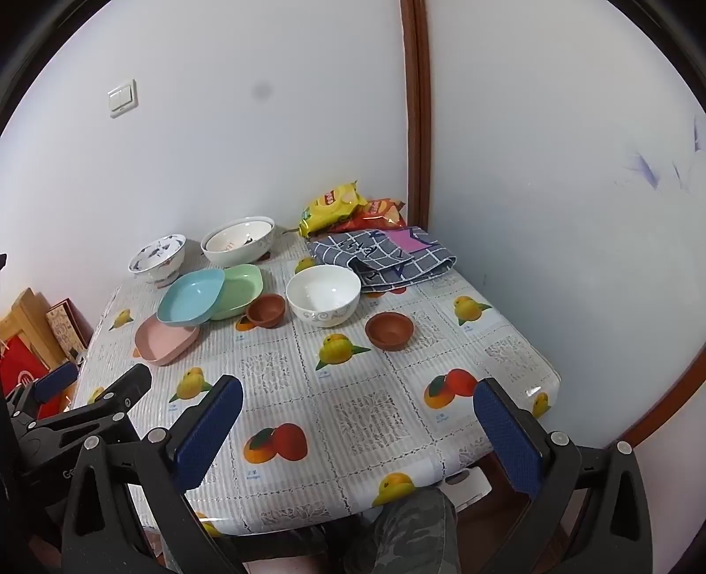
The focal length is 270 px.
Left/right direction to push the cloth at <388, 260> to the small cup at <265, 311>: left.
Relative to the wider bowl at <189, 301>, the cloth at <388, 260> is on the right in the image.
